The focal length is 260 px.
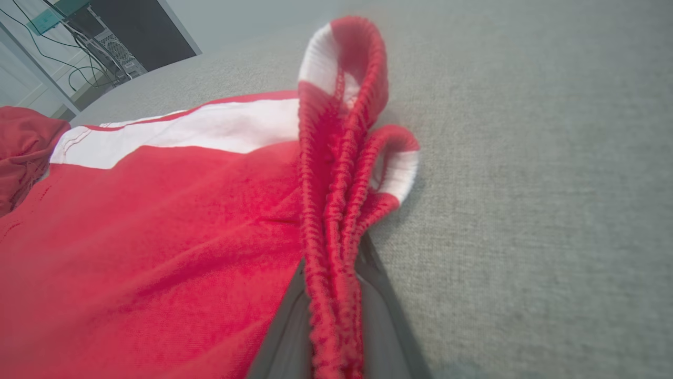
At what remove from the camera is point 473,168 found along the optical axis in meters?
0.093

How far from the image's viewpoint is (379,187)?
9.1 centimetres

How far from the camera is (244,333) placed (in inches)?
3.18

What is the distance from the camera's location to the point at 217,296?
0.092m

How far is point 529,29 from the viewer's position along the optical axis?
127mm

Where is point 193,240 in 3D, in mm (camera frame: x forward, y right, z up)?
(108, -59, -12)

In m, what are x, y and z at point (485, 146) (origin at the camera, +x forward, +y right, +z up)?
(0.096, 0.056, 0.024)

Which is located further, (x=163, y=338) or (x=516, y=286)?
(x=163, y=338)

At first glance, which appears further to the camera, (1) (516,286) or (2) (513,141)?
(2) (513,141)

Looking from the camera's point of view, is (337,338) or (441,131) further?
(441,131)

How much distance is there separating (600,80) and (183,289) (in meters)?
0.181

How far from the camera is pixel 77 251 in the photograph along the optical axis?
0.411 feet

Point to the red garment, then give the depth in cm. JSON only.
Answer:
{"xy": [157, 227], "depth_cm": 11.3}

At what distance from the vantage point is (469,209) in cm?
8.5

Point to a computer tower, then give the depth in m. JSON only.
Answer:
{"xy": [142, 25], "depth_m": 1.044}

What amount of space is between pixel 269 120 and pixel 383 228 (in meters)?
0.087

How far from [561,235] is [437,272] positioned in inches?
1.45

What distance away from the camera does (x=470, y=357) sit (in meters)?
0.065

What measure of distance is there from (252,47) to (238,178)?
0.212 meters
